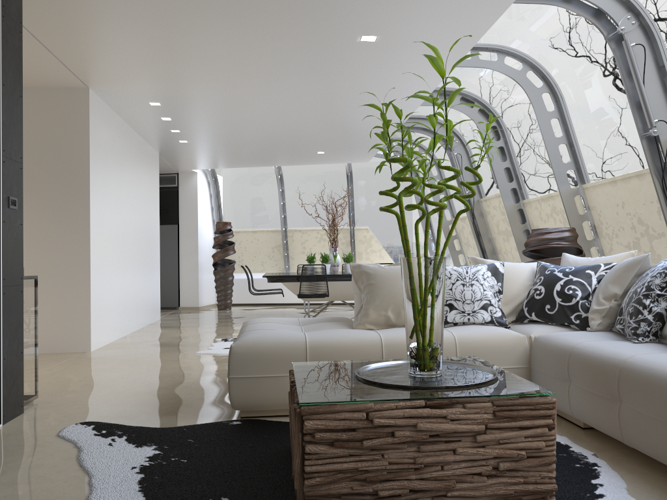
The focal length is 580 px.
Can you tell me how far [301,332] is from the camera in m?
3.75

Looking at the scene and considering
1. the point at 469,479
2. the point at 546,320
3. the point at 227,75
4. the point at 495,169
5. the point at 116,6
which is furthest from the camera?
the point at 495,169

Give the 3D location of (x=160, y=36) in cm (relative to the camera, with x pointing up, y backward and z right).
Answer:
(184, -497, -149)

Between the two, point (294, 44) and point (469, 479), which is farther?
point (294, 44)

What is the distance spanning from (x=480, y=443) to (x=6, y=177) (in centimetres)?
308

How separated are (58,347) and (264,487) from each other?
15.6ft

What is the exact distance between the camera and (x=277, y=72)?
5.96 m

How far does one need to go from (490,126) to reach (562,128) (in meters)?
4.38

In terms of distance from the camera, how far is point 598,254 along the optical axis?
6430mm

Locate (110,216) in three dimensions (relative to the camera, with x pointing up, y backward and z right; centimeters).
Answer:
(41, -711, -275)

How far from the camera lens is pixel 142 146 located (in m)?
8.93

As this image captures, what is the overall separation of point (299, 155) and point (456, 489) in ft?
29.0

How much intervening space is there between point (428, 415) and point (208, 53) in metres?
4.37

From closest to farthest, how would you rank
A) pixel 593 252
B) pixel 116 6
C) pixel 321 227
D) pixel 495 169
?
pixel 116 6
pixel 593 252
pixel 495 169
pixel 321 227

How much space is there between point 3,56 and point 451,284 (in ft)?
10.4

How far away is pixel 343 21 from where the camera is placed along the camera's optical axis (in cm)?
472

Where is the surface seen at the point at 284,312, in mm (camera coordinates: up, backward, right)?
(-1196, -10991, -923)

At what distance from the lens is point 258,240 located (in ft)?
43.6

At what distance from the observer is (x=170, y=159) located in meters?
10.7

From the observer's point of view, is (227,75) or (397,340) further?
(227,75)

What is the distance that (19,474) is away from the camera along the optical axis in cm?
258

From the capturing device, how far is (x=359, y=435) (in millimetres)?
2068

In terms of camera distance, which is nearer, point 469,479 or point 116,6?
point 469,479
